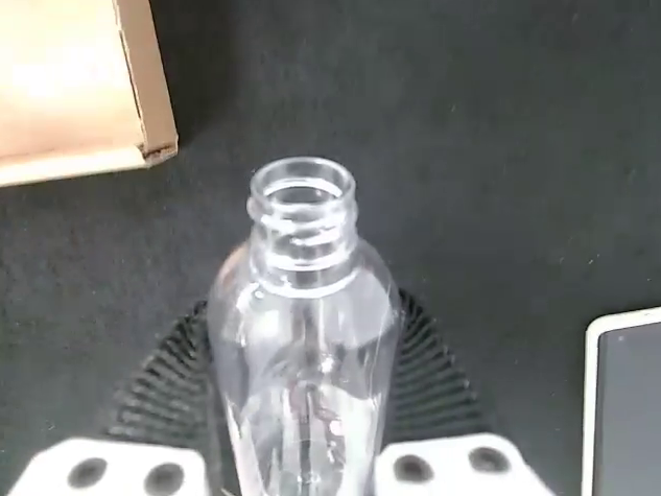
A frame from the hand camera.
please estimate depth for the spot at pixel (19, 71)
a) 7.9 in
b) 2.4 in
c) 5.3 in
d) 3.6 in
a) 7.9 in
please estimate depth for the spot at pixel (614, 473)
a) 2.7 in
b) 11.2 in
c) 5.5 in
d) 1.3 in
b) 11.2 in
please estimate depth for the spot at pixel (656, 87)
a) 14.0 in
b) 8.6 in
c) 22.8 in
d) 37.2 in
b) 8.6 in
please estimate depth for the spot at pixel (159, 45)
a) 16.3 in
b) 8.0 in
b) 8.0 in
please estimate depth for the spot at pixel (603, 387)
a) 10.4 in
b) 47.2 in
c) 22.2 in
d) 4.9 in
a) 10.4 in
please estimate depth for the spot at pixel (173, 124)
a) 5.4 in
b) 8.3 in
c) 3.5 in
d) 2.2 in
b) 8.3 in
